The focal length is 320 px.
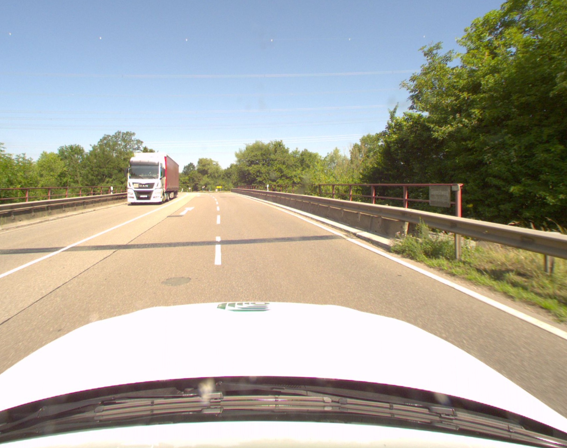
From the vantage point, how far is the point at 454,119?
36.1 ft

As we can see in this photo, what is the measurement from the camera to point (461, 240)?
6.95 meters

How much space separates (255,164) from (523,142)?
184 ft

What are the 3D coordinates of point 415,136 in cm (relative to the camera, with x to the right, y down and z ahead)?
(494, -333, 1279)

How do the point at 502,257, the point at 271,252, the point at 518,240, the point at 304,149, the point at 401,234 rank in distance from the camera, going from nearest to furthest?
1. the point at 518,240
2. the point at 502,257
3. the point at 271,252
4. the point at 401,234
5. the point at 304,149

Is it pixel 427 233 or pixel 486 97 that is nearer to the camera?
pixel 427 233

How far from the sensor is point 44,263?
19.3 ft

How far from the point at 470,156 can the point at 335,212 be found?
4408 millimetres

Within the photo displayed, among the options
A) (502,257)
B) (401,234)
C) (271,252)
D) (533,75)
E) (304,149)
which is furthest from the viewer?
(304,149)

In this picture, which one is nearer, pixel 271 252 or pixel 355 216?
pixel 271 252

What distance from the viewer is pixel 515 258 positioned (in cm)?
580

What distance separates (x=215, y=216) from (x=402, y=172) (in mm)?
8278

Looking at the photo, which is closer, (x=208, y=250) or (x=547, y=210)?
(x=208, y=250)

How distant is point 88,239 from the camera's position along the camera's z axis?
8.34 metres

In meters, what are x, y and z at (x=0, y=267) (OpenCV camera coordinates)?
(-5.28, 0.83, 5.48)

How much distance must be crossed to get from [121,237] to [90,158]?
53.5m

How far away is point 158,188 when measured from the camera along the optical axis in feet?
75.8

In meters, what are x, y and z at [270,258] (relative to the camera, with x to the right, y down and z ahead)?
(-0.30, 0.65, 6.48)

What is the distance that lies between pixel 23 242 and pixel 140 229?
3229mm

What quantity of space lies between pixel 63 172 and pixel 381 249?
6787 cm

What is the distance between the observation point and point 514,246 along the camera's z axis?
16.9ft

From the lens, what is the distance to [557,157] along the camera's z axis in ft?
28.1

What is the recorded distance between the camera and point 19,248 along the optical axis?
23.0 feet
